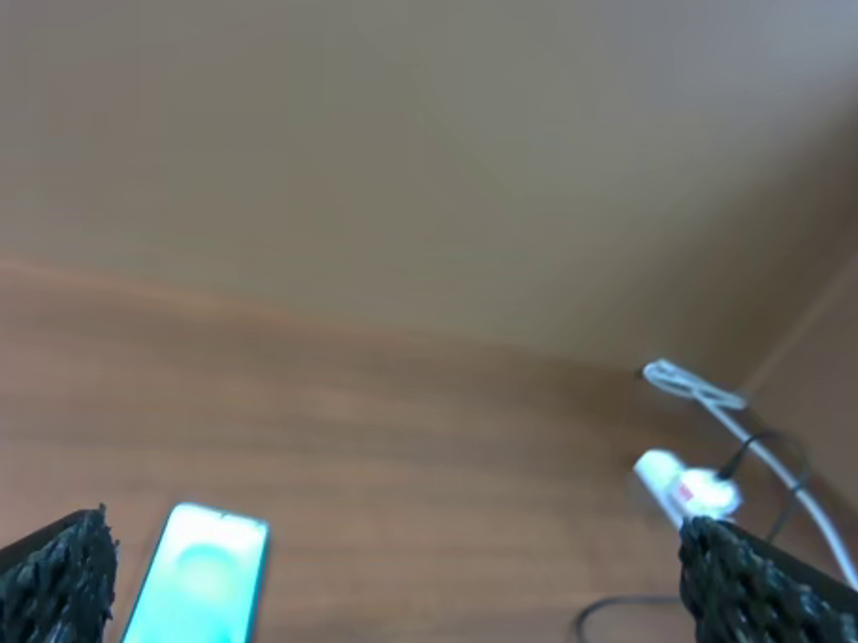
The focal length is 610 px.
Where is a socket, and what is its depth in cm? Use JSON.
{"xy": [676, 484], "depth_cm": 66.3}
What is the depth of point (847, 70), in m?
0.743
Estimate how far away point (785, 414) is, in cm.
96.8
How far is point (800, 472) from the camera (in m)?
0.890
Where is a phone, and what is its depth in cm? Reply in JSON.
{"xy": [198, 583], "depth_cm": 38.8}
